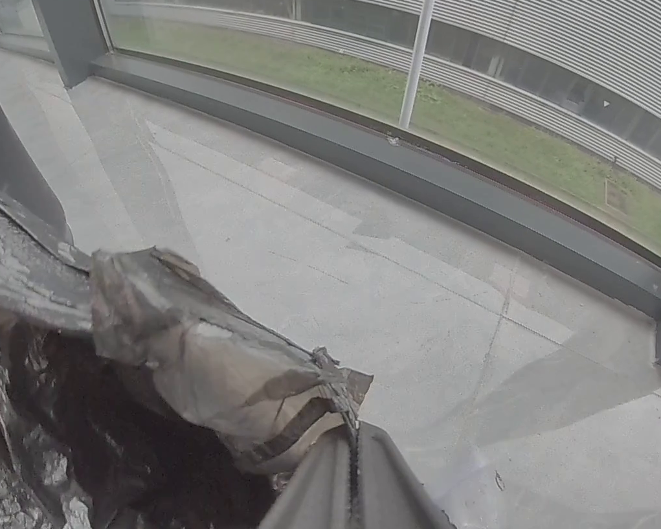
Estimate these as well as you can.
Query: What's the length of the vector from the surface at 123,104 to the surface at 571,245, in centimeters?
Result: 94.0cm
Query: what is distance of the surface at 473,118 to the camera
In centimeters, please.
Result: 44.8cm
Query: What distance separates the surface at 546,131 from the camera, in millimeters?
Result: 396mm
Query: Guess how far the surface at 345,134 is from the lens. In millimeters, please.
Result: 537mm
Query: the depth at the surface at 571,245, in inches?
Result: 16.5in
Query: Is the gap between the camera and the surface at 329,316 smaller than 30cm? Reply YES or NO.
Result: NO
